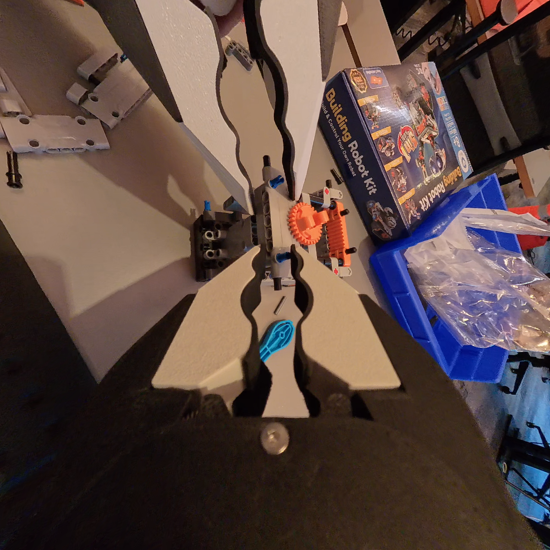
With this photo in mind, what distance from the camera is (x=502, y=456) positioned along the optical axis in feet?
6.99

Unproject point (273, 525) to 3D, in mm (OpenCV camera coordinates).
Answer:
(0, 40, 40)

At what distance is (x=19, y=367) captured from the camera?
5.72 inches

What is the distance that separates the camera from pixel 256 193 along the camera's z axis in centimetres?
16.2

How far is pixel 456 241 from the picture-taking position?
0.34 meters

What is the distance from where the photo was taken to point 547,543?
30.44 inches

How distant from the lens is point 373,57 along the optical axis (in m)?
0.44

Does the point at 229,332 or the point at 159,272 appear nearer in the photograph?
the point at 229,332

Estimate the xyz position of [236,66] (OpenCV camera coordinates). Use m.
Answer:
(-0.044, -0.241, 0.275)

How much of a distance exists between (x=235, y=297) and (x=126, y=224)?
0.16 m

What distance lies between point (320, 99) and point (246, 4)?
0.05 metres

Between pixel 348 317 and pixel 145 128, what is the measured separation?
241 millimetres

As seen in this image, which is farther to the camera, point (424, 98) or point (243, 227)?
point (424, 98)

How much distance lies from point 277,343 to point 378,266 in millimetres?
195

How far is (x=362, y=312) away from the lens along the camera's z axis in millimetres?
86

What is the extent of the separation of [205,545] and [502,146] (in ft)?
5.00

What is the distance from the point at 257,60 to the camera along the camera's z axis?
29.0 cm

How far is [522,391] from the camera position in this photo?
8.563 feet

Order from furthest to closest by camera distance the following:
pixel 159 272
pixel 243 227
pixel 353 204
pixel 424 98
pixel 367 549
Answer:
pixel 424 98, pixel 353 204, pixel 159 272, pixel 243 227, pixel 367 549

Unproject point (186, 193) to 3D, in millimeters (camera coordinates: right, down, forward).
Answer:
(-83, -78, 229)

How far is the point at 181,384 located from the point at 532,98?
4.705ft

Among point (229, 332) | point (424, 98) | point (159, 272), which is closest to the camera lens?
point (229, 332)

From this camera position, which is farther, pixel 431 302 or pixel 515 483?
pixel 515 483
